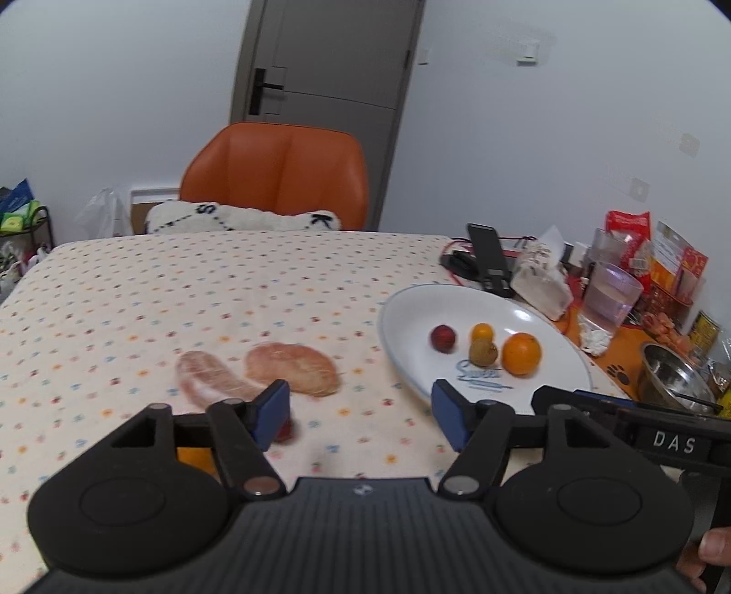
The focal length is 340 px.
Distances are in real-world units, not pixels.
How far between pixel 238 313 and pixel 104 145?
158.2 centimetres

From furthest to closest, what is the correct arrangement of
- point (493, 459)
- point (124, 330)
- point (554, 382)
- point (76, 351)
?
point (554, 382)
point (124, 330)
point (76, 351)
point (493, 459)

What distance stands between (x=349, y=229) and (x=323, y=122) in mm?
1097

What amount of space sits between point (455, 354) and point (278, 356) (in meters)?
0.164

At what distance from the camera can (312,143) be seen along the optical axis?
0.769m

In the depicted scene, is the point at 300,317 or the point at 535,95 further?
the point at 535,95

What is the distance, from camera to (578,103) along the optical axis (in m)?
0.723

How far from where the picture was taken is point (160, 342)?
0.838 ft

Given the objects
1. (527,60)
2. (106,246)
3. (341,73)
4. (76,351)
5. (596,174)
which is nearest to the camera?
(76,351)

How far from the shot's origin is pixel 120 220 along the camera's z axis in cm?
121.0

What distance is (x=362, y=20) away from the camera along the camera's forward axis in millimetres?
1258

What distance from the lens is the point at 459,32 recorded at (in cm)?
110.8

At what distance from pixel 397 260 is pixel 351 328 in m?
0.195

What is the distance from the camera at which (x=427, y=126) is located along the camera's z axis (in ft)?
4.691

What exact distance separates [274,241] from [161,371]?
29.2cm

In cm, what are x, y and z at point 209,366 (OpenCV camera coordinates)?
(-11.3, 4.5, 22.9)

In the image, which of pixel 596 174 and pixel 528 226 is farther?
pixel 528 226

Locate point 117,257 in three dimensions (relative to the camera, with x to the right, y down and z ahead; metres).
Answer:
(-0.328, -0.064, 0.363)

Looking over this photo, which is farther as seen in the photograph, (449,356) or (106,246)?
(106,246)

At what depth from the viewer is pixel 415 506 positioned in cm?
5.4

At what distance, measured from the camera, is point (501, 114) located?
1.015 meters

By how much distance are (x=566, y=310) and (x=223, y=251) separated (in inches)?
20.22

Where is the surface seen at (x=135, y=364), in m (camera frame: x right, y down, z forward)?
(-0.184, 0.048, 0.226)
